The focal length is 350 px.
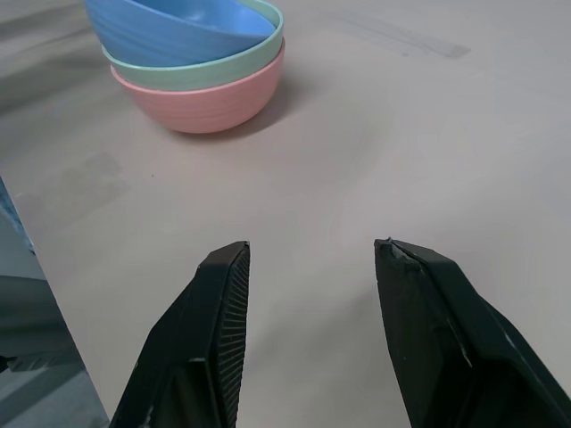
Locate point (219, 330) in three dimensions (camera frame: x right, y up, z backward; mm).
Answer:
(-11, -20, -61)

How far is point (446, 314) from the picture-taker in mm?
62

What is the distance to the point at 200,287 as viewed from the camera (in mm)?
70

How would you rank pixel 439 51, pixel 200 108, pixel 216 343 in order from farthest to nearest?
pixel 439 51 → pixel 200 108 → pixel 216 343

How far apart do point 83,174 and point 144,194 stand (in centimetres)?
5.9

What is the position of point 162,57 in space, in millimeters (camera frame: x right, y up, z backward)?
(-73, 96, -215)

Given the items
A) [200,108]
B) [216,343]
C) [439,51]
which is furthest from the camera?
[439,51]

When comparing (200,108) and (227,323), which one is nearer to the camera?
(227,323)

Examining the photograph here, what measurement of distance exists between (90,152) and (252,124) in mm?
130

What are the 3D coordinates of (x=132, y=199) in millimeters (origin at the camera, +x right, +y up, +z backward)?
(-102, 10, -241)

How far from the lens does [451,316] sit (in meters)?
0.061

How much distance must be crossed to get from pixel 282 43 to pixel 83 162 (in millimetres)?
176

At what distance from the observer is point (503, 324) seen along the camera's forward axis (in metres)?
0.061

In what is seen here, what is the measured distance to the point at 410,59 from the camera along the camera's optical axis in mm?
327

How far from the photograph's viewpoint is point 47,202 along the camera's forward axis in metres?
0.247

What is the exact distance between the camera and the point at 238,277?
8.1cm

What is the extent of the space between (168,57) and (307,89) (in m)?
0.126

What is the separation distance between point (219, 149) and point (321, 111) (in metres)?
0.088

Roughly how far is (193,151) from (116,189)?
0.061m

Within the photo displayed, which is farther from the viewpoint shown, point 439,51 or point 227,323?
point 439,51

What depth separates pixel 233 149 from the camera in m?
0.259

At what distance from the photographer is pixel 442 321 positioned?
6.2 cm

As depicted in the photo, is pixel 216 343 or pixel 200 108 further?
pixel 200 108
